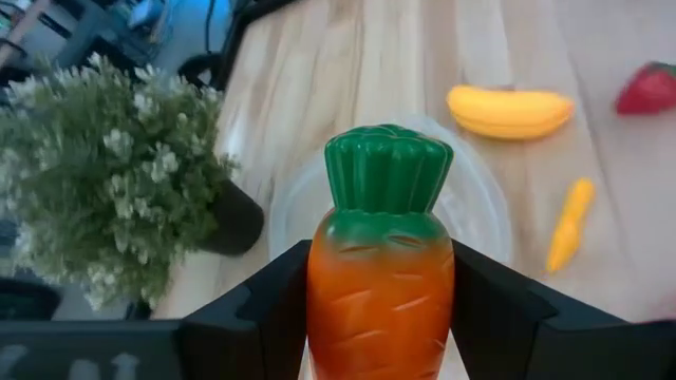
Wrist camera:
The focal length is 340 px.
<question>Does a 2 centimetres opening suffice to grasp the banana at (x=510, y=115) across its width?</question>
<answer>No.</answer>
<question>Depth of the strawberry at (x=646, y=96) from the viewer (centimeters)? Answer in a sentence.</question>
<answer>The strawberry at (x=646, y=96) is at a depth of 22.5 centimetres.</answer>
<question>Distance between the banana at (x=510, y=115) and the toy carrot at (x=381, y=274) please
I need it in centimeters. Answer in a sentence.</question>
<answer>Measured point to point, the banana at (x=510, y=115) and the toy carrot at (x=381, y=274) are 23.1 centimetres apart.</answer>
<question>distance from camera to the banana at (x=510, y=115) (centimeters)? Answer in a sentence.</question>
<answer>The banana at (x=510, y=115) is at a depth of 26.0 centimetres.</answer>
